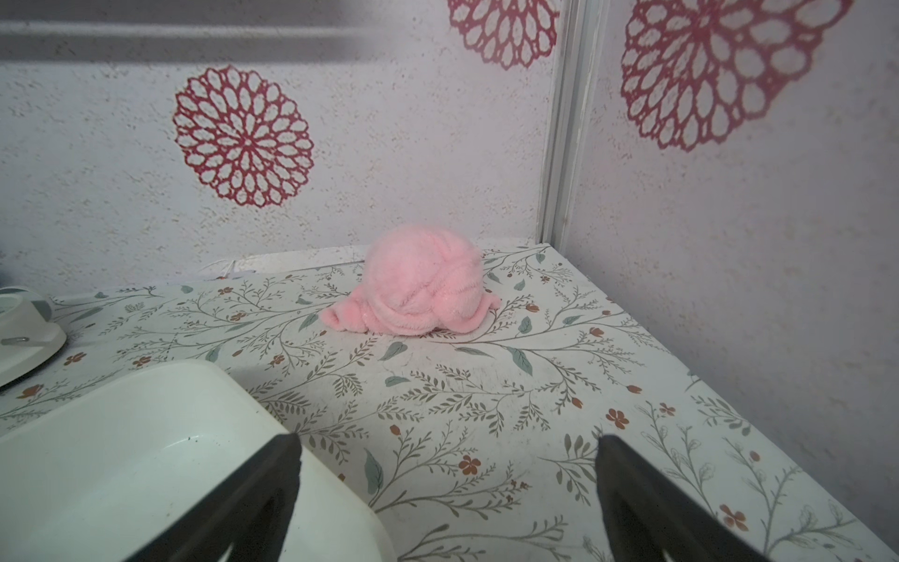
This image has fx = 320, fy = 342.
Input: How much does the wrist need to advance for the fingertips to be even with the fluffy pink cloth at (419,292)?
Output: Approximately 198 millimetres.
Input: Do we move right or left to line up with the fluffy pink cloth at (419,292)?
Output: Left.
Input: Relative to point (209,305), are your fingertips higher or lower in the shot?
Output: Lower.
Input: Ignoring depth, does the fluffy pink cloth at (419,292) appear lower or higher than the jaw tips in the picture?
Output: Higher.
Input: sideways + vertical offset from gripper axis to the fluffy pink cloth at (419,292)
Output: Left 27 millimetres; down 60 millimetres.
